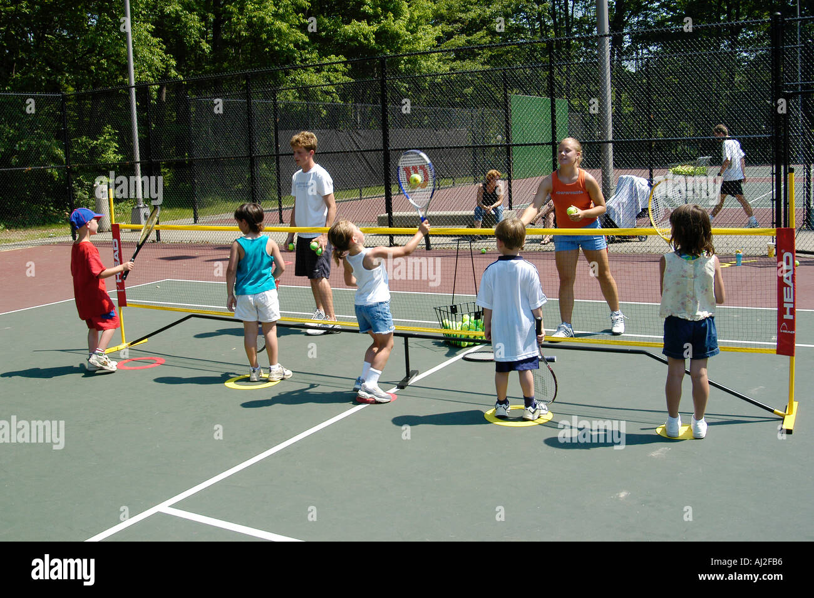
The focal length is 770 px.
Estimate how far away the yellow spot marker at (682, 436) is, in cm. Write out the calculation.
Edge pixels: (655, 432), (692, 432)
Physical size across the view ≈ 24.1 cm
Apparent size = 692 − 655 = 37 px
Depth = focal length × physical size ÷ apparent size = 770 × 24.1 ÷ 37 = 501.5 cm
